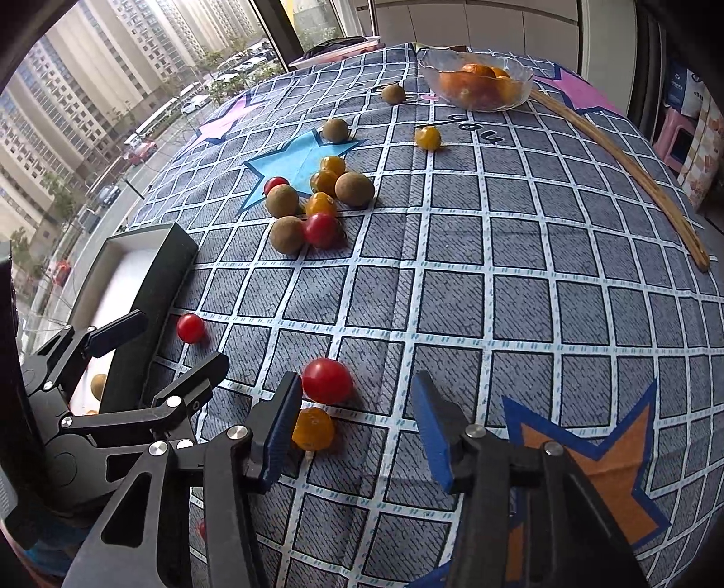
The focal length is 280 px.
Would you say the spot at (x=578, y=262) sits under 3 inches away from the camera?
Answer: No.
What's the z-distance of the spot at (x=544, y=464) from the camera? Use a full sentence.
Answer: The camera sees the spot at (x=544, y=464) at a depth of 2.3 inches.
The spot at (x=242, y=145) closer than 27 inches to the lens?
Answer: Yes.
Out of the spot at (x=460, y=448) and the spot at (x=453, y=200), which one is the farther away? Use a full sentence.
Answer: Between the spot at (x=460, y=448) and the spot at (x=453, y=200), the more distant from the lens is the spot at (x=453, y=200).
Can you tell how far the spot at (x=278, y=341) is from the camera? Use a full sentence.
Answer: Measured from the camera, the spot at (x=278, y=341) is 6.3 inches away.
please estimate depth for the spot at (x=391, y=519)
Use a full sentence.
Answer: In camera coordinates, the spot at (x=391, y=519) has a depth of 4.0 inches.
